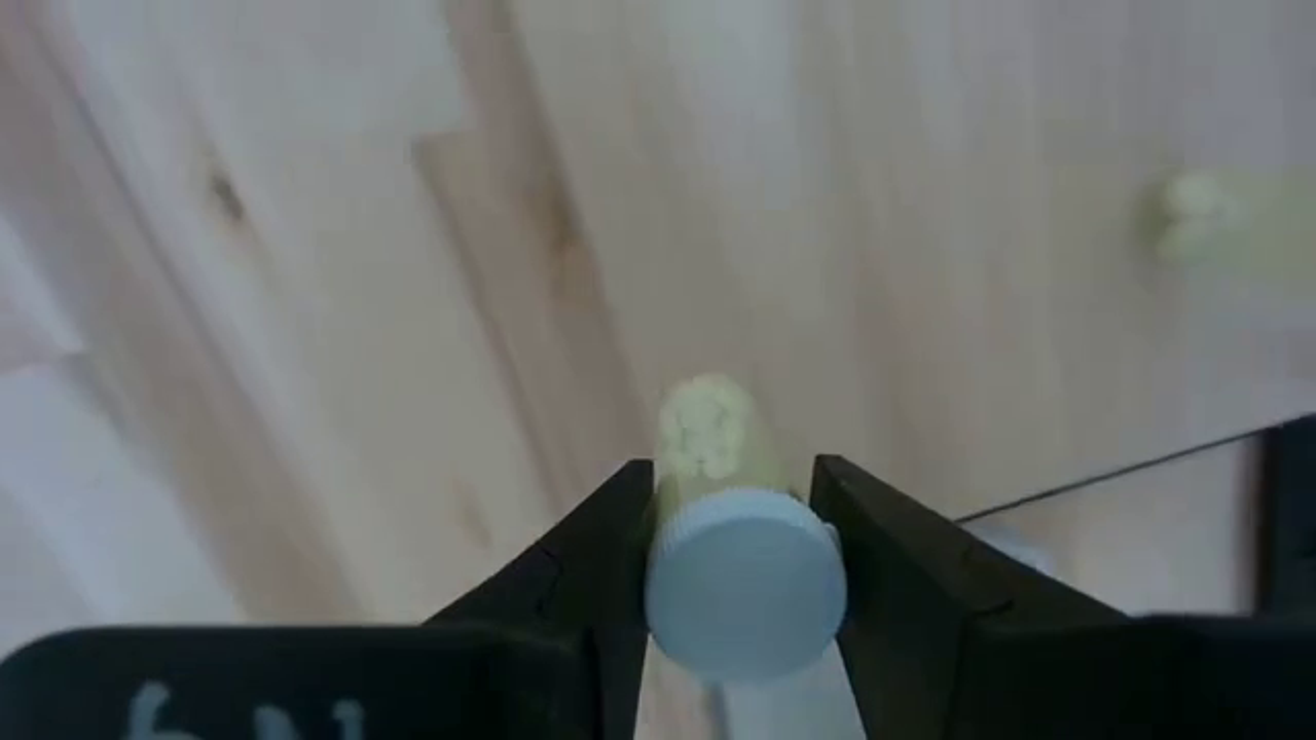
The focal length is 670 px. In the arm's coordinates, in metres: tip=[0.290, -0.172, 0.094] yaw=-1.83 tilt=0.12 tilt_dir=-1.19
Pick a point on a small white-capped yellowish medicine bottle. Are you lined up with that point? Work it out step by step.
Small white-capped yellowish medicine bottle: pixel (747, 572)
Where the gripper would land: (731, 487)
Error right in the picture ≈ -0.003 m
Error up in the picture ≈ 0.002 m
Picture right, in the arm's axes = (cos(yaw), sin(yaw)) = (cos(-1.83), sin(-1.83)) = (-0.256, -0.967)
Picture up, in the arm's axes = (-sin(yaw), cos(yaw)) = (0.967, -0.256)
Move = error right × picture right + error up × picture up = -0.003 × (-0.256, -0.967) + 0.002 × (0.967, -0.256) = (0.003, 0.002) m
Target = tip + move = (0.290, -0.172) + (0.003, 0.002) = (0.293, -0.170) m
Length of the move = √(0.003² + 0.002²) = 0.004 m
Lined up (within 0.02 m)? 0.004 < 0.02, so yes
